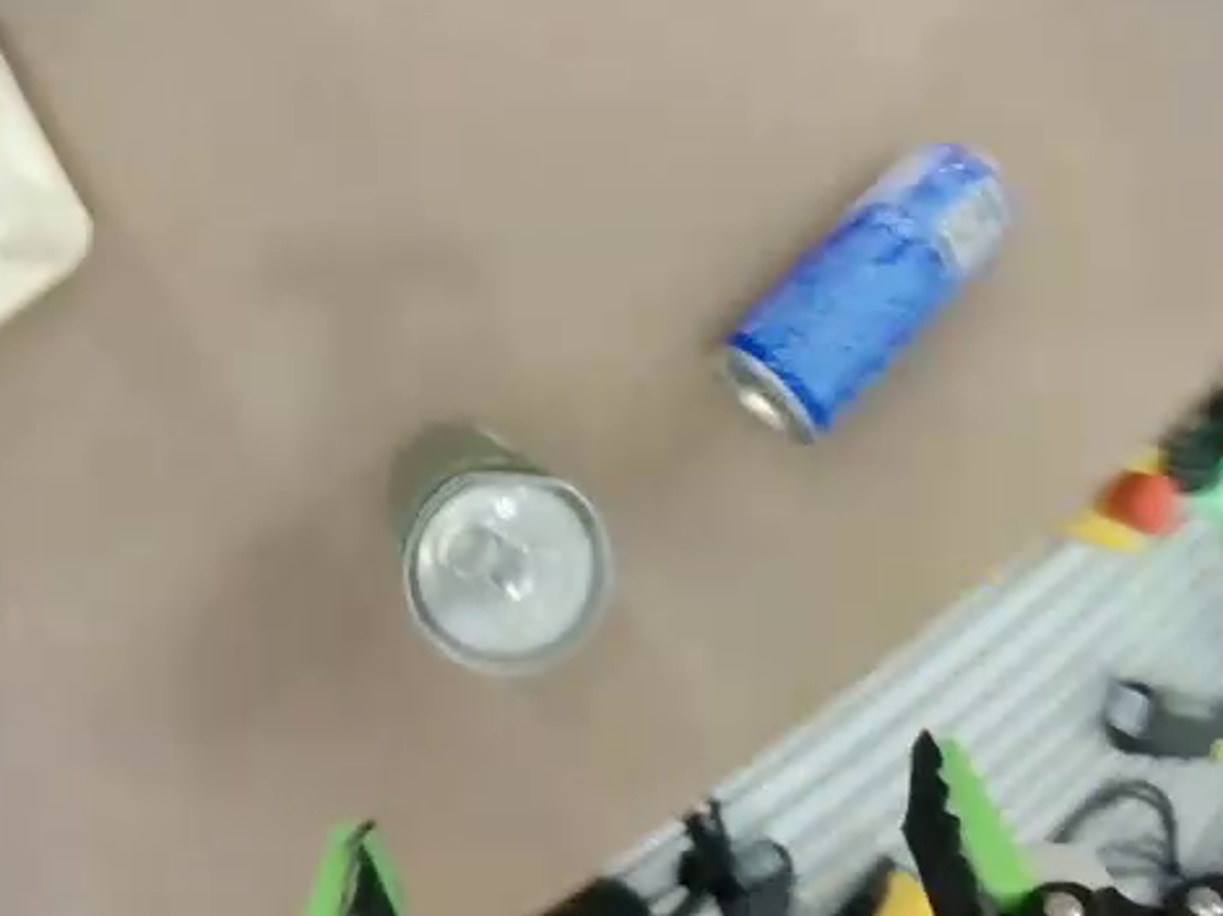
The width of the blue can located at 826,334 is 2.0in.
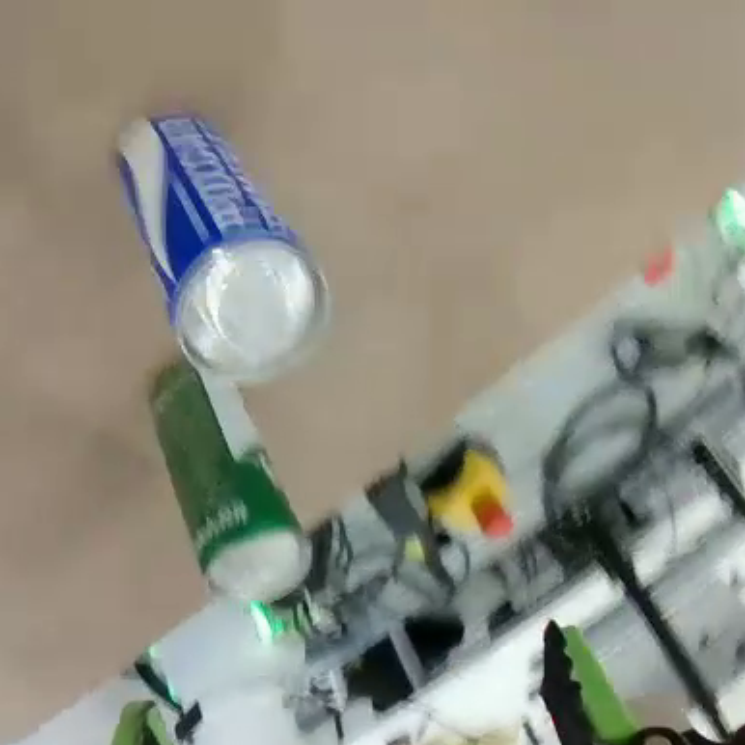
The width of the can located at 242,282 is 1.7in.
